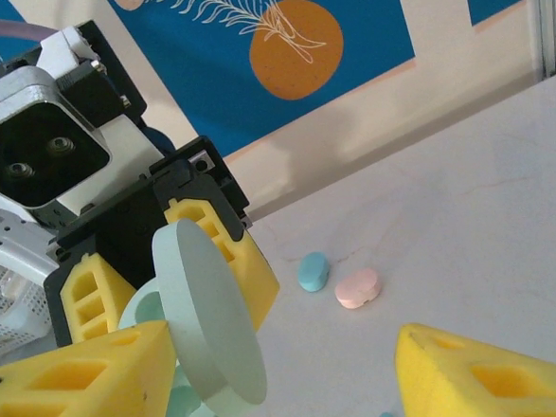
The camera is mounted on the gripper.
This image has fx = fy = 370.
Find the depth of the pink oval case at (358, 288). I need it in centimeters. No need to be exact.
roughly 47 cm
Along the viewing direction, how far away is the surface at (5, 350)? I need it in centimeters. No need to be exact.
roughly 77 cm
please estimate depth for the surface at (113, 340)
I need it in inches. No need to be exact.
roughly 3 in
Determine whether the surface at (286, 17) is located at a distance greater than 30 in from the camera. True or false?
false
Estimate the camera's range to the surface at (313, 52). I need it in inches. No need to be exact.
roughly 25 in
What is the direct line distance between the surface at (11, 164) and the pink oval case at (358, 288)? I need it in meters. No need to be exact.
roughly 0.41 m
